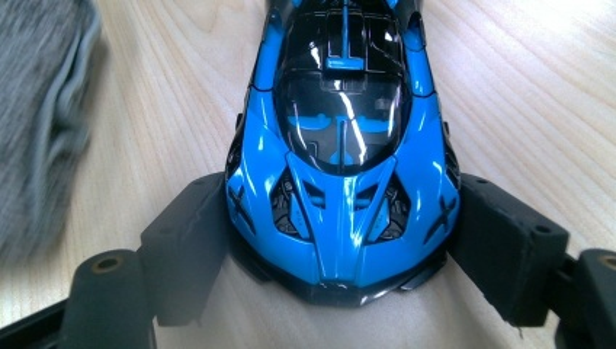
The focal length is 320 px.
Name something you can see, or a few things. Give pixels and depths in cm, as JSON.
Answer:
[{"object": "blue car", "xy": [342, 138], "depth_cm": 7.8}]

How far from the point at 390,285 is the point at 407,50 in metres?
0.065

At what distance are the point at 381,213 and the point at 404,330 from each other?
4.0cm

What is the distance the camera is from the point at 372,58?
0.273 ft

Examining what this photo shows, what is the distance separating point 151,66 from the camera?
146mm

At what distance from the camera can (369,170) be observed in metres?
0.076

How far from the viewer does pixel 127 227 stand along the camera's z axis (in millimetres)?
106

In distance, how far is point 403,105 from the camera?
0.082 metres

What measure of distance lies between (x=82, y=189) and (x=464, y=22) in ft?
0.617

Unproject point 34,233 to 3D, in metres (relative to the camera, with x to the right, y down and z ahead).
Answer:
(-0.092, 0.020, 0.105)

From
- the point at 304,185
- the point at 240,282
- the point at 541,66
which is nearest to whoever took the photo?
the point at 304,185

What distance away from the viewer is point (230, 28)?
6.27 inches

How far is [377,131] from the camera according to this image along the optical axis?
0.078m

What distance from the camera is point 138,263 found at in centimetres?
5.8

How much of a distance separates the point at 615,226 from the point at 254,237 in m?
0.119

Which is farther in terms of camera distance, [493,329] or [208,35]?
[208,35]

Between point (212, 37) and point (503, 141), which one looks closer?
point (503, 141)

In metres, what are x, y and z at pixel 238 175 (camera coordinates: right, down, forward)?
(-0.017, 0.000, 0.078)
